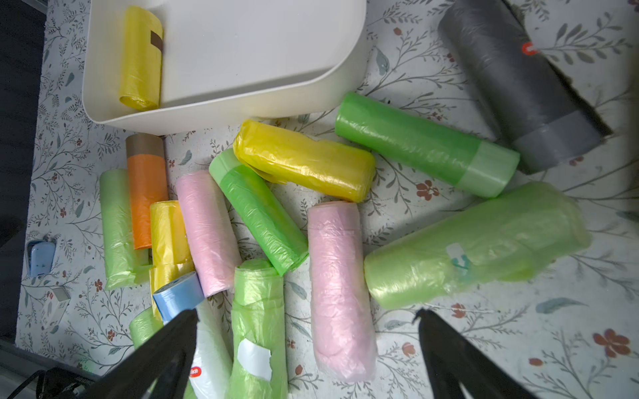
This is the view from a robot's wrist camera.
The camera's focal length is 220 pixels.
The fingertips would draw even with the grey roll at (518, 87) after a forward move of 128 mm.
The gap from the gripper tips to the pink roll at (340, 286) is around 106 mm.
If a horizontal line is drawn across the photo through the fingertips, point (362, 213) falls above it.
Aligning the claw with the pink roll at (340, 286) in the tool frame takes 26 mm to the right and 66 mm down.
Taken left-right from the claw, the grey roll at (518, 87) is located 160 mm to the right.
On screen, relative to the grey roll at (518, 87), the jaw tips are lower.
